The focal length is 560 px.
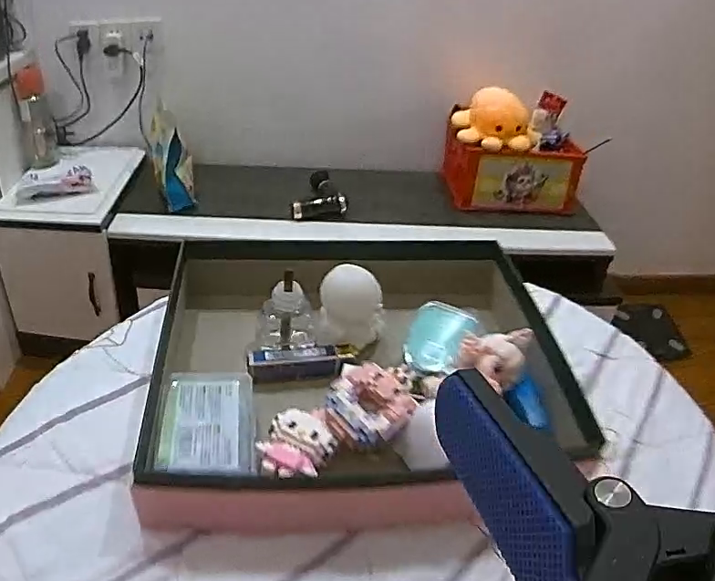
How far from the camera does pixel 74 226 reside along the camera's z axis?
1.078 metres

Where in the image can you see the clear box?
(208,424)

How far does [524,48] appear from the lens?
1.333 metres

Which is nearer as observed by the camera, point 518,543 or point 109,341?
point 518,543

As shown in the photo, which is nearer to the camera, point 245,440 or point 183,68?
point 245,440

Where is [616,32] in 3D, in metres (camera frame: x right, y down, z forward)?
(0.760, -0.649, 1.322)

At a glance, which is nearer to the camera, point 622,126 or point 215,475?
point 215,475

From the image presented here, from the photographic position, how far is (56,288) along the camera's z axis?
1173 mm

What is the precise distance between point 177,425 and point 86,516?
0.081 meters

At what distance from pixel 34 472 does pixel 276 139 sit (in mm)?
1213

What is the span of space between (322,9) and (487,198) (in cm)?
59.7

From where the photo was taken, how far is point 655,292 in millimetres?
1817

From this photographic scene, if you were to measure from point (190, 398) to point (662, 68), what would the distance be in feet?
5.292

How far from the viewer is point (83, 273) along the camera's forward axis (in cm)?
115.1

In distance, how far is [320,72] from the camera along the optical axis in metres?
1.317

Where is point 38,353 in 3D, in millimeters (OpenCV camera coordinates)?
(-812, 186, 1290)

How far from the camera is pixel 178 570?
0.280 metres

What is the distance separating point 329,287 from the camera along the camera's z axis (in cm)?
40.7
